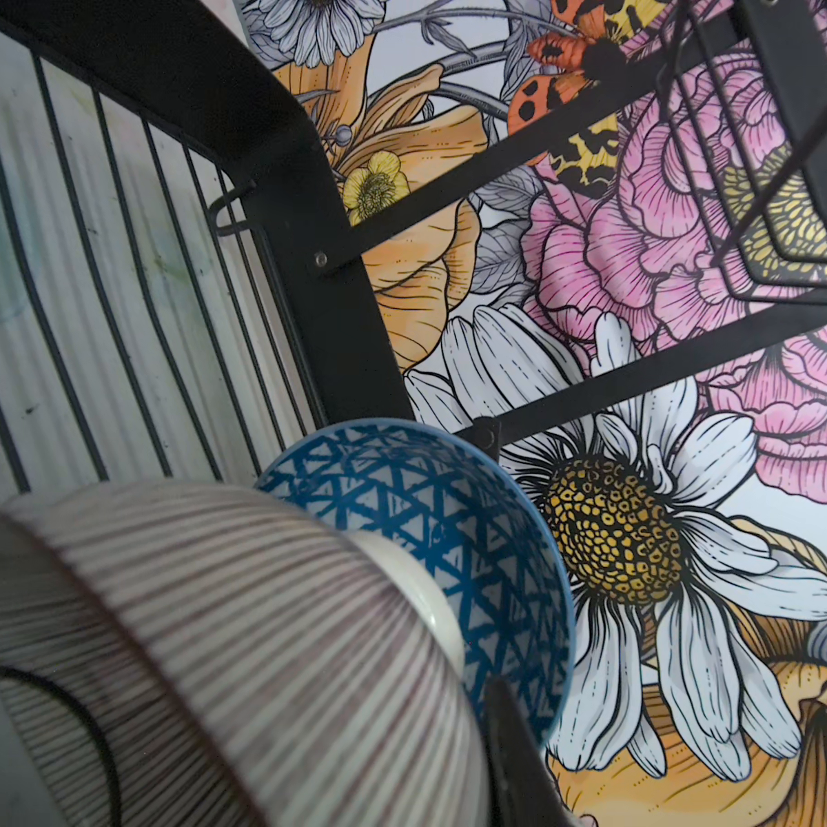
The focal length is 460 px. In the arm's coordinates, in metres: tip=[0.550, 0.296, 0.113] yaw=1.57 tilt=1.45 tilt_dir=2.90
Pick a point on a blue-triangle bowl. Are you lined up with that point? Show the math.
Blue-triangle bowl: at (453, 515)
Spot straight below the gripper: (144, 769)
Gap right in the picture ≈ 0.038 m
Gap up in the picture ≈ 0.079 m
Picture right, in the arm's axes = (cos(yaw), sin(yaw)) = (cos(1.57), sin(1.57)) = (0.001, 1.000)
Picture up, in the arm's axes = (-sin(yaw), cos(yaw)) = (-1.000, 0.001)
Move = gap right × picture right + gap up × picture up = 0.038 × (0.001, 1.000) + 0.079 × (-1.000, 0.001) = (-0.079, 0.038) m
New position = tip + move = (0.550, 0.296) + (-0.079, 0.038) = (0.471, 0.334) m
Length of the move = √((-0.079)² + 0.038²) = 0.088 m
Lined up (within 0.02 m)? 0.088 ≥ 0.02, so no
